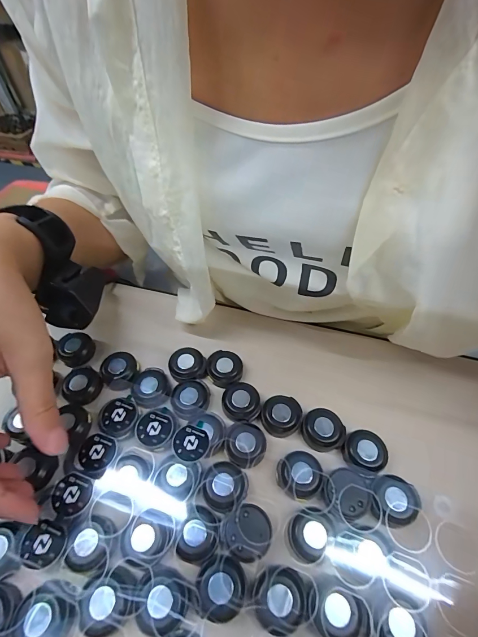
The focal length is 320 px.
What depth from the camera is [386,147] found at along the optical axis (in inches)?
6.21

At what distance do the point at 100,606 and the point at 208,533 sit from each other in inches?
2.58

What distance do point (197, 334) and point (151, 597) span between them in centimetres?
18.0

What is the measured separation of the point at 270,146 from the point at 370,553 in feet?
0.789

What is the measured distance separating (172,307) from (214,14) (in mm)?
215

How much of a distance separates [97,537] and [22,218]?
20.8 cm

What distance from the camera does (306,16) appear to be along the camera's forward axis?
0.136 meters

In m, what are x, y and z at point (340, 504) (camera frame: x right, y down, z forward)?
(0.064, 0.118, 0.202)

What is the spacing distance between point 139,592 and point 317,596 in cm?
9.9

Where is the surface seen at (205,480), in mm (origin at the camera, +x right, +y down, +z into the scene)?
(-22, 107, 211)

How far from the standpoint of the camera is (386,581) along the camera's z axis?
0.179 metres

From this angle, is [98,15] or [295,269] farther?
[295,269]

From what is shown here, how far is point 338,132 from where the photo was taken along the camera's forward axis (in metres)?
0.163

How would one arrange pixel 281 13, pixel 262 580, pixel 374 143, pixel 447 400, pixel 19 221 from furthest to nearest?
1. pixel 447 400
2. pixel 19 221
3. pixel 262 580
4. pixel 374 143
5. pixel 281 13

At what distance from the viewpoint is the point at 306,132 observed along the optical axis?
168mm

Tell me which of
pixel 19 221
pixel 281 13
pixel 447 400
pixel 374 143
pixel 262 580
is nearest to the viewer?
pixel 281 13

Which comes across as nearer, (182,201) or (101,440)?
(182,201)

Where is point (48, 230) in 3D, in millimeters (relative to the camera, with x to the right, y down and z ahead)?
(-132, -61, 222)

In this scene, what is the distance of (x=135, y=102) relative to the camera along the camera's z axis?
179 millimetres

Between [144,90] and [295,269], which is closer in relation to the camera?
[144,90]

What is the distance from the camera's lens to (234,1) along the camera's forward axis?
0.472 ft

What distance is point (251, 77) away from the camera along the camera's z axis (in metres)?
0.163

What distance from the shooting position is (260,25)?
146 millimetres
